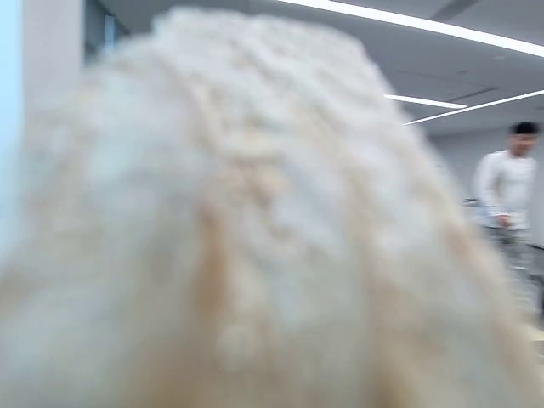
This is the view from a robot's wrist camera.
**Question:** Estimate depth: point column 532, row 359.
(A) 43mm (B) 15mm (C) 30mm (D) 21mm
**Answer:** (A)

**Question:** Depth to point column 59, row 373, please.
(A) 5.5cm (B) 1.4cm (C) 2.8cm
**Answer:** (A)

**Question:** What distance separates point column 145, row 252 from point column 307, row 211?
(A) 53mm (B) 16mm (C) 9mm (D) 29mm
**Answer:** (D)

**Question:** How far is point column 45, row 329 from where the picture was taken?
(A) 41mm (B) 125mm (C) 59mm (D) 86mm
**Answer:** (C)

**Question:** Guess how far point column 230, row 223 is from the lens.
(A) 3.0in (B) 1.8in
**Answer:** (B)

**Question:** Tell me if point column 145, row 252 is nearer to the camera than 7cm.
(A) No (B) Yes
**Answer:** (B)

